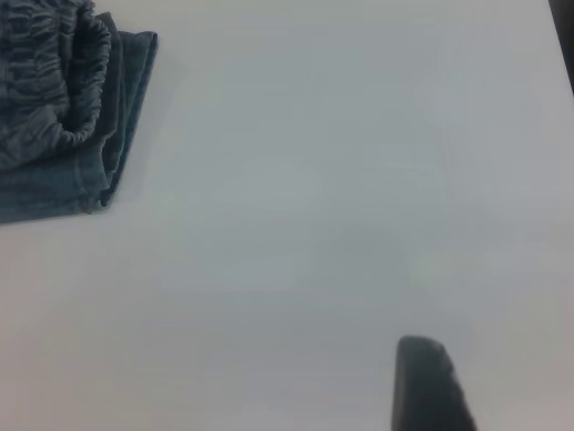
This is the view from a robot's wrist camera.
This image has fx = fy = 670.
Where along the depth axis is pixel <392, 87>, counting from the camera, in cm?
54.5 centimeters or so.

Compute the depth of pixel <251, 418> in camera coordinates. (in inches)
I'd say 16.3 inches.

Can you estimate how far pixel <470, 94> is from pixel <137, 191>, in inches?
It's about 10.6 inches.

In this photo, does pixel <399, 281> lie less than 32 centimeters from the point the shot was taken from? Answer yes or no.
no

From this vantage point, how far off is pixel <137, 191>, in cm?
Close to 50.6 centimeters.

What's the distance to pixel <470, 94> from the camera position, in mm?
Close to 535 millimeters.

